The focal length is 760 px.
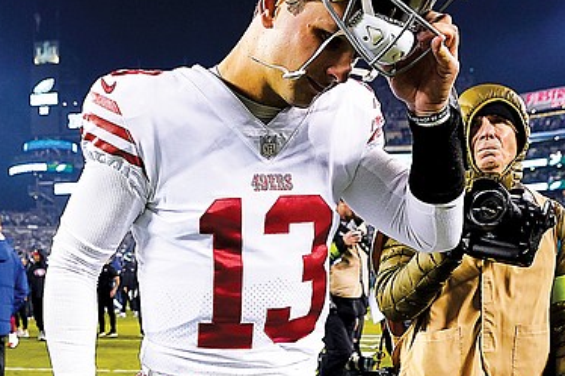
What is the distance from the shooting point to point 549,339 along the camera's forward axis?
9.12 feet

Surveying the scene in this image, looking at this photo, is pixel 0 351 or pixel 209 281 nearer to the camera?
pixel 209 281

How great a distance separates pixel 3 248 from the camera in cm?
760

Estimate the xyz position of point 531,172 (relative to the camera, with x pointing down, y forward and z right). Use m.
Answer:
(-1.26, 65.02, 20.70)

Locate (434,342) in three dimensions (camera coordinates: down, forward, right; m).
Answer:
(0.54, 2.67, 0.52)

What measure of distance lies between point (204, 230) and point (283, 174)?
246mm

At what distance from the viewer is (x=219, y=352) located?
68.5 inches

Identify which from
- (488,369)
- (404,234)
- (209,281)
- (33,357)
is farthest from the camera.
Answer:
(33,357)

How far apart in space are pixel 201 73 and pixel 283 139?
10.2 inches

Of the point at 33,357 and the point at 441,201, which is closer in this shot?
the point at 441,201

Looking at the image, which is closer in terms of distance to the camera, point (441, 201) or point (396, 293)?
point (441, 201)

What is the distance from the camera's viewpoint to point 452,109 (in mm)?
1740

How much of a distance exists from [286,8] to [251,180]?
0.41m

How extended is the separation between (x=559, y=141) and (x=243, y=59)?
6832 centimetres

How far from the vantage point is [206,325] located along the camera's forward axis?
1.73m

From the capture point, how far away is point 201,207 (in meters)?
1.75

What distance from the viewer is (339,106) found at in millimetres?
2010

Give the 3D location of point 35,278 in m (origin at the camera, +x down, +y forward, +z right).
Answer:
(2.08, 17.06, -5.68)

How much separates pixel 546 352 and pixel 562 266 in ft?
1.08

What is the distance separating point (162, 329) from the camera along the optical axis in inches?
69.9

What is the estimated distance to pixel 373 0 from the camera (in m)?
1.52

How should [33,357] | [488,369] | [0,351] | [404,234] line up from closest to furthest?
[404,234] < [488,369] < [0,351] < [33,357]

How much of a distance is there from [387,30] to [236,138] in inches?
18.8
